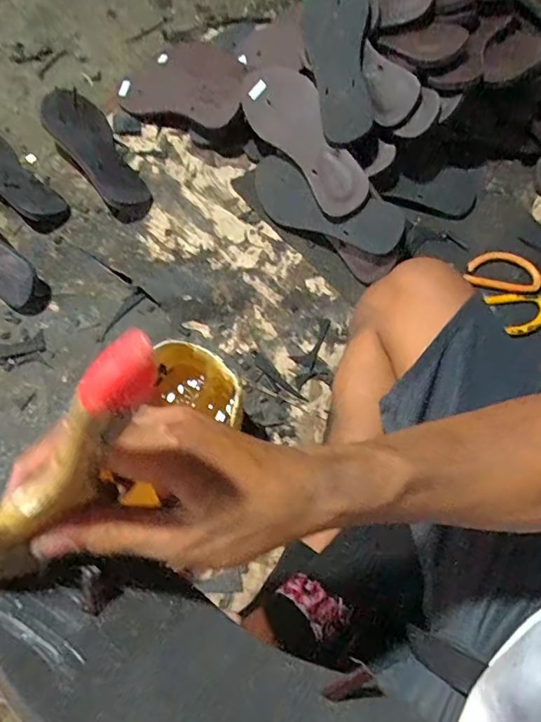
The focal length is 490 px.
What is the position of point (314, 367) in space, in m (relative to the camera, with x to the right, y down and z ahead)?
(0.057, 0.009, 0.632)

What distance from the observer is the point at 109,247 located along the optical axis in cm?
68.0

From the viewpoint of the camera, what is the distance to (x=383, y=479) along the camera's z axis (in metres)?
0.259

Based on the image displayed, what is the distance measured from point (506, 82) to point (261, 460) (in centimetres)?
65.9

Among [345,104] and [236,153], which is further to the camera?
[236,153]

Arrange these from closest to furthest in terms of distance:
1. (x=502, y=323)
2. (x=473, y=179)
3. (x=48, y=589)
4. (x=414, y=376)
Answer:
1. (x=48, y=589)
2. (x=414, y=376)
3. (x=502, y=323)
4. (x=473, y=179)

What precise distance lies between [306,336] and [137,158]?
378mm

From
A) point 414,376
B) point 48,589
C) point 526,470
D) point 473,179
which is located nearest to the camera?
point 48,589

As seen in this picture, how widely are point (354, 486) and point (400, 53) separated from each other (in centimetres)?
61.5

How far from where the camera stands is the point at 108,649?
0.226 metres

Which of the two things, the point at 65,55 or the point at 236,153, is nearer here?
the point at 236,153

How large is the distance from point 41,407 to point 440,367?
0.465 metres

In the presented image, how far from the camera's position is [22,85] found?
809 millimetres

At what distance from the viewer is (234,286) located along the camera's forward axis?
659 mm

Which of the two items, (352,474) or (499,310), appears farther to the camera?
(499,310)

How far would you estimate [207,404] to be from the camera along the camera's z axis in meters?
0.549

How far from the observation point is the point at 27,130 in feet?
2.512

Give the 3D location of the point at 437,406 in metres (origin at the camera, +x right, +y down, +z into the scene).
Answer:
(0.155, 0.042, 0.454)

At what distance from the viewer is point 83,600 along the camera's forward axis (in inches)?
9.39

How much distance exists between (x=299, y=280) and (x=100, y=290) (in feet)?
0.875

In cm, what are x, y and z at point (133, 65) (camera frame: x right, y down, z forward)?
(-23.6, -50.8, 83.9)

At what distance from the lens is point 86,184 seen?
727 mm

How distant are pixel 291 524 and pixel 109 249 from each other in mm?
546
